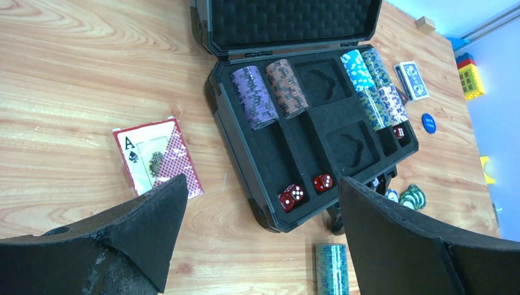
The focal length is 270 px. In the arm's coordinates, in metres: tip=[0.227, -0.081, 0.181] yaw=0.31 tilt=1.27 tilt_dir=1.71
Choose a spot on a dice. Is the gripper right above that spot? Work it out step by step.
Dice: pixel (324, 182)
Going straight down, the gripper lands at: (188, 211)
Gap right in the image: about 0.158 m
Gap up in the image: about 0.041 m
Image right, in the arm's axes = (cos(yaw), sin(yaw)) = (cos(0.31), sin(0.31)) = (0.952, 0.305)
Image up, in the arm's axes = (-sin(yaw), cos(yaw)) = (-0.305, 0.952)
Move = gap right * image right + gap up * image up = 0.158 * (0.952, 0.305) + 0.041 * (-0.305, 0.952) = (0.138, 0.087) m
Goal = tip + move = (0.227, -0.081) + (0.138, 0.087) = (0.365, 0.006) m
Distance to move = sqrt(0.138^2 + 0.087^2) = 0.163 m
Lined up (within 0.02 m)? 0.163 >= 0.02, so no
